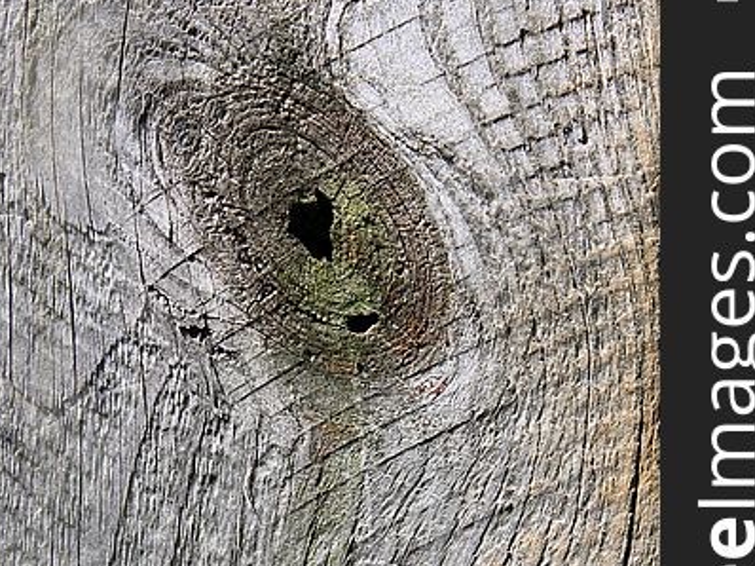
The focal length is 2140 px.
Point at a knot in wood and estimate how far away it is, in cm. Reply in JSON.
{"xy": [310, 219], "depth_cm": 32.7}
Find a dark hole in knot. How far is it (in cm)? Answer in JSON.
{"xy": [313, 225], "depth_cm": 32.8}
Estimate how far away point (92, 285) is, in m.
0.34
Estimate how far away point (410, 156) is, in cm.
32.6
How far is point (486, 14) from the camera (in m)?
0.32
